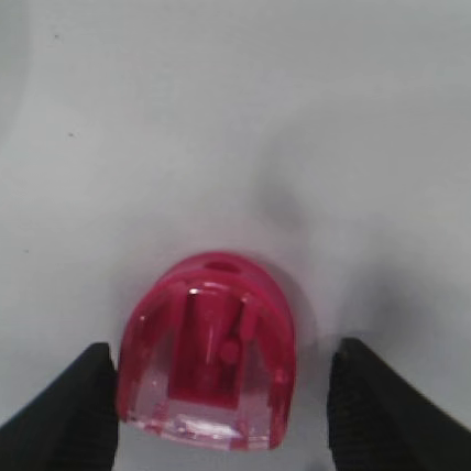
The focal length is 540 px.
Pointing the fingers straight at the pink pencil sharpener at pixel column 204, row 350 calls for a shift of 0.3 centimeters to the left and 0.7 centimeters up.
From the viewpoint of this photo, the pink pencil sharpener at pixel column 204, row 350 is 11.1 centimeters away.
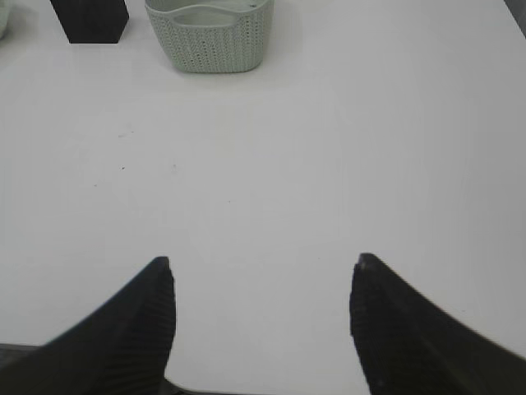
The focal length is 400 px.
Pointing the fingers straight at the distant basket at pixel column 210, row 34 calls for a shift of 5.0 centimeters to the left and 3.4 centimeters up.
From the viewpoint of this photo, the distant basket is 47.2 centimeters away.
